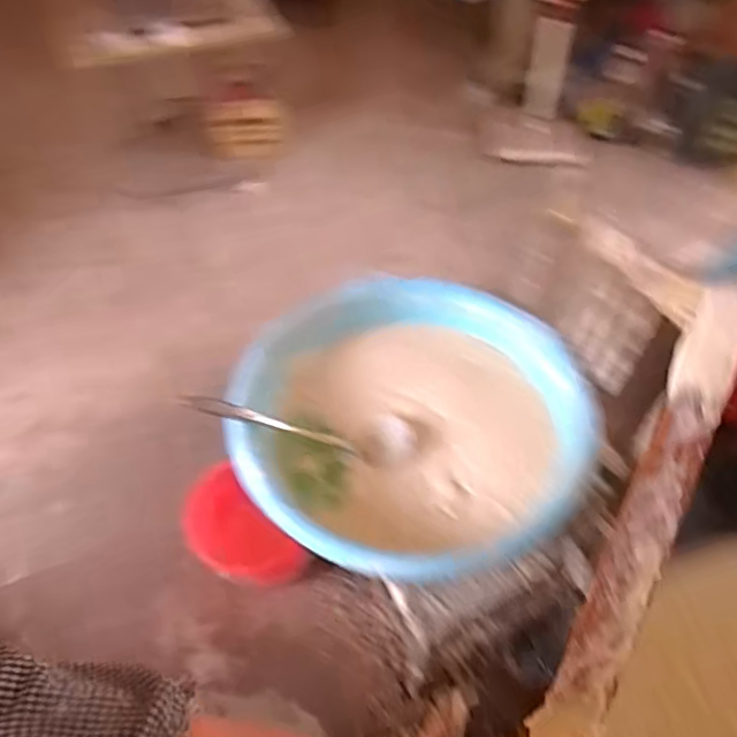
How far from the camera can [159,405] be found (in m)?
1.763

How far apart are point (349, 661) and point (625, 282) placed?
3.147ft

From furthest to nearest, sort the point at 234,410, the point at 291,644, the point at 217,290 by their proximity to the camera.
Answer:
the point at 217,290 → the point at 291,644 → the point at 234,410

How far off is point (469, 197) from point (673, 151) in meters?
0.966

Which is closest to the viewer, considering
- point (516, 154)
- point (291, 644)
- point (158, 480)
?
point (291, 644)

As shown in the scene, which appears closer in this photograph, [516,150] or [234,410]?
[234,410]

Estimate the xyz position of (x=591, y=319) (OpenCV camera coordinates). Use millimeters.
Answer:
(343, -73, 975)

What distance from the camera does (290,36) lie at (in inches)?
103.91

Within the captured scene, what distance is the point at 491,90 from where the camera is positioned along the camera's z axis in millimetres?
2684

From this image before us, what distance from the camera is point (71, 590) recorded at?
1.387m

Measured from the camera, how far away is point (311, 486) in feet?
3.012

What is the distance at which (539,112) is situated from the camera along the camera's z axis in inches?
106.22

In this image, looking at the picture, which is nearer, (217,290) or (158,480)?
(158,480)

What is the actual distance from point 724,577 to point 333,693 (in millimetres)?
1013

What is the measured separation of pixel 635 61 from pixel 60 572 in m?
2.562

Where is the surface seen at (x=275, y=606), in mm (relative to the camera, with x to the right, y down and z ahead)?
(-205, 532, 1403)

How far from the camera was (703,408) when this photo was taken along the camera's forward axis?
281 mm

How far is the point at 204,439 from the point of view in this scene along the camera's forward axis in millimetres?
1674

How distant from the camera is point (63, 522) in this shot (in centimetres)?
159.7

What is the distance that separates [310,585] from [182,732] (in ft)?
3.592

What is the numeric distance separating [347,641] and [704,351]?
4.082ft

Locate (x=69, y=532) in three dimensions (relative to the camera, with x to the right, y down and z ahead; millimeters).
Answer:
(-726, 405, 1584)

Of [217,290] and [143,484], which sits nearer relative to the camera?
[143,484]
